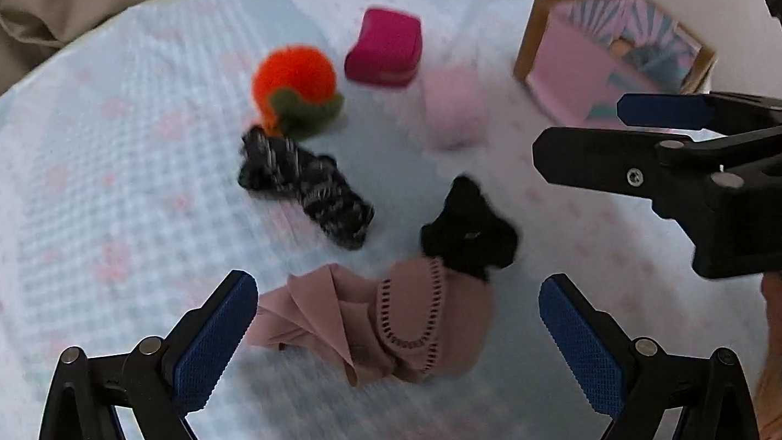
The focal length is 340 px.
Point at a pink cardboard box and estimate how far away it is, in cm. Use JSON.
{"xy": [574, 75], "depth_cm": 28.0}
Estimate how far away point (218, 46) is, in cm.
34.0
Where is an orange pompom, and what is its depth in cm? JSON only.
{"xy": [295, 79], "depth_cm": 24.9}
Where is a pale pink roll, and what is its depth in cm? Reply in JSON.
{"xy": [454, 107], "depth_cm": 27.6}
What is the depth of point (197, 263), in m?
0.187
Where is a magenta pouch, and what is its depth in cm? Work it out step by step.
Position in the image: (386, 46)
Edges: (355, 42), (421, 56)
Size in the image = √((421 - 355)² + (56 - 42)²) = 67 px
Physical size ≈ 6.3 cm
Depth = focal length × physical size / size in the image = 340 × 6.3 / 67 = 32.0 cm
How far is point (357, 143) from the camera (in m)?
0.263
